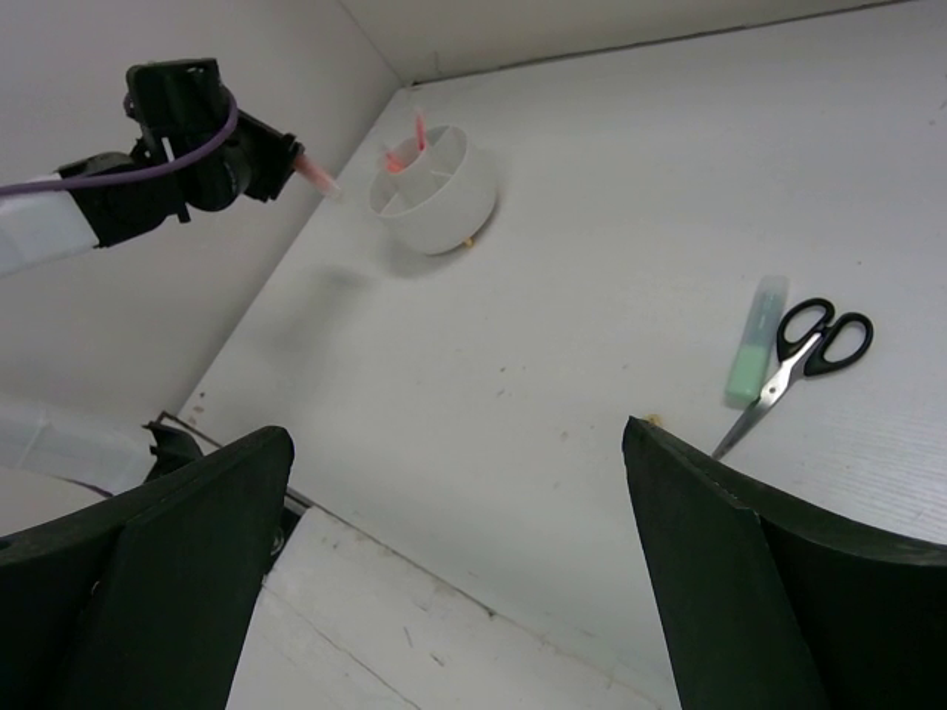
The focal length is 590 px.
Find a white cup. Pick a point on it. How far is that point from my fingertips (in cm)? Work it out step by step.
Where the fingertips would meet: at (455, 434), depth: about 14.9 cm
White cup: at (432, 206), depth: about 66.5 cm
Ahead = object depth - fingertip depth = 66.5 - 14.9 = 51.6 cm
Right of the fingertips: about -4.4 cm
Down from the fingertips: about -19.3 cm
Distance = sqrt(ahead^2 + right^2 + down^2) = sqrt(51.6^2 + (-4.4)^2 + (-19.3)^2) = 55.3 cm
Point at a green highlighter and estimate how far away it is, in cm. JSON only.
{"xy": [750, 363], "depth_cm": 45.7}
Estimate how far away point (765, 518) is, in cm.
8.3
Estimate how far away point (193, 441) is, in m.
0.639
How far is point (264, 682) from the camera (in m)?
0.551
